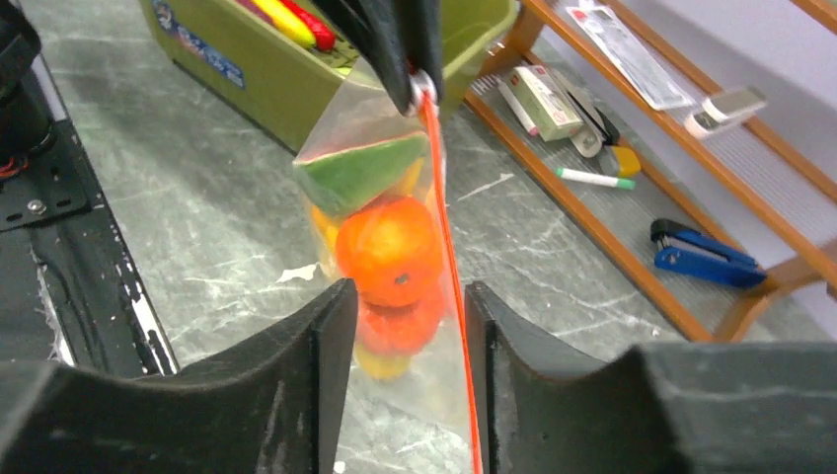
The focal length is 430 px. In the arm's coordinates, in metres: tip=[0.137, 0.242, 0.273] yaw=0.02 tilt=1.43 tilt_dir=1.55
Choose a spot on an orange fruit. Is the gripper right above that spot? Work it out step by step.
Orange fruit: pixel (388, 254)
Going straight down, the gripper lands at: (337, 412)
Offset right in the image ≈ 0.003 m
Offset up in the image ≈ 0.050 m
Image right, in the arm's axes = (cos(yaw), sin(yaw)) = (cos(0.02), sin(0.02)) = (1.000, 0.020)
Image up, in the arm's axes = (-sin(yaw), cos(yaw)) = (-0.020, 1.000)
Move = offset right × image right + offset up × image up = 0.003 × (1.000, 0.020) + 0.050 × (-0.020, 1.000) = (0.002, 0.050) m
New position = tip + move = (0.137, 0.242) + (0.002, 0.050) = (0.139, 0.292) m
Length of the move = √(0.002² + 0.050²) = 0.050 m
Lined up (within 0.02 m)? 0.050 ≥ 0.02, so no
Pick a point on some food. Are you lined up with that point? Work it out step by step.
Food: pixel (343, 178)
Going straight down, the gripper lands at: (337, 412)
Offset right in the image ≈ -0.026 m
Offset up in the image ≈ 0.088 m
Image right, in the arm's axes = (cos(yaw), sin(yaw)) = (cos(0.02), sin(0.02)) = (1.000, 0.020)
Image up, in the arm's axes = (-sin(yaw), cos(yaw)) = (-0.020, 1.000)
Move = offset right × image right + offset up × image up = -0.026 × (1.000, 0.020) + 0.088 × (-0.020, 1.000) = (-0.028, 0.087) m
New position = tip + move = (0.137, 0.242) + (-0.028, 0.087) = (0.109, 0.329) m
Length of the move = √((-0.028)² + 0.087²) = 0.091 m
Lined up (within 0.02 m)? 0.091 ≥ 0.02, so no
